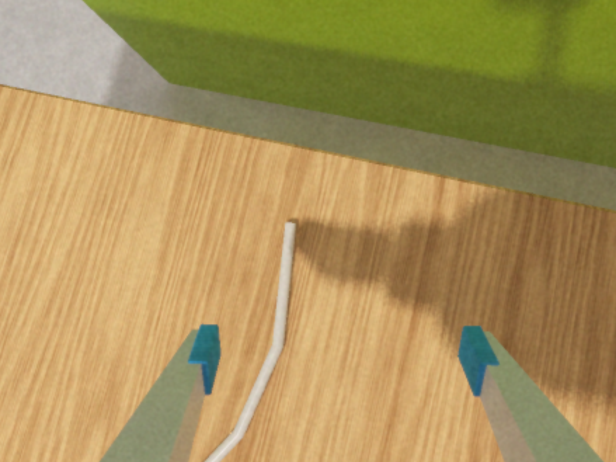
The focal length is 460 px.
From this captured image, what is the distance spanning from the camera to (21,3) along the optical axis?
1.109m

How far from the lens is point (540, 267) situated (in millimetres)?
218

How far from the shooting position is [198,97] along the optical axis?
100.8 cm

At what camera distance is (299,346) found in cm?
23.2

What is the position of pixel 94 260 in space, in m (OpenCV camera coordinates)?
(-0.116, 0.016, 0.254)

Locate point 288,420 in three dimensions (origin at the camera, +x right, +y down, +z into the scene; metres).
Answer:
(-0.009, 0.091, 0.228)

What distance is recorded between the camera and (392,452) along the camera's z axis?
0.720ft

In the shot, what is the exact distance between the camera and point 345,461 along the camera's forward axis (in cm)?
22.2

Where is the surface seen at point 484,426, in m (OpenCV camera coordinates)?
(0.080, 0.088, 0.215)

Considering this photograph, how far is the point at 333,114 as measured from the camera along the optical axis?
0.955 m

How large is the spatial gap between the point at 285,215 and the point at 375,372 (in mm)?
89

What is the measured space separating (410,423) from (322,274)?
0.080m

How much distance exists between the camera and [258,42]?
28.05 inches

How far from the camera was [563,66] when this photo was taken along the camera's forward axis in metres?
0.567
